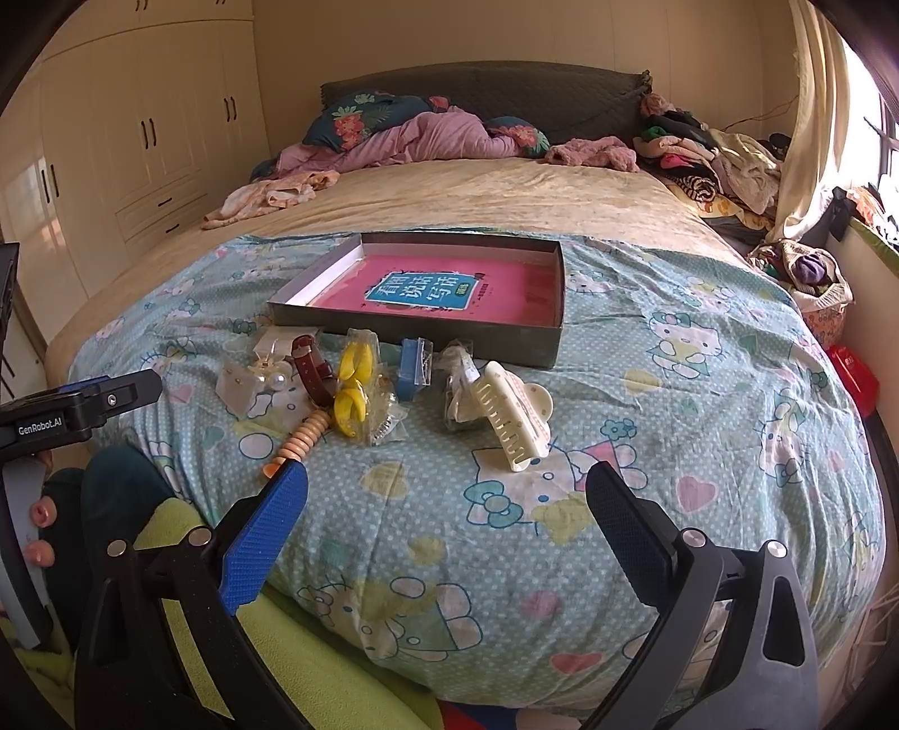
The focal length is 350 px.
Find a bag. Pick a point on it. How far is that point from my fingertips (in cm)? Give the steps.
Where the fingertips would meet: at (449, 463), depth ≈ 12.9 cm
Bag: at (414, 368), depth ≈ 26.9 cm
Ahead = object depth − fingertip depth = 26.9 − 12.9 = 14.0 cm
Right of the fingertips ≈ -2.6 cm
Down from the fingertips ≈ -3.7 cm
Distance = √(ahead² + right² + down²) = √(14.0² + (-2.6)² + (-3.7)²) = 14.7 cm
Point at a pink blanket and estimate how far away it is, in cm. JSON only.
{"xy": [427, 137], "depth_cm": 132.7}
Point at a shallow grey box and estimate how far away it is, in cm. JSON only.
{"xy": [429, 332], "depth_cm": 29.7}
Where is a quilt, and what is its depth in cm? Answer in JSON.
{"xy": [701, 449], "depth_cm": 20.5}
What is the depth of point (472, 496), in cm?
21.4
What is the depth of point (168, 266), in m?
0.704
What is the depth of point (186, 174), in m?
1.606
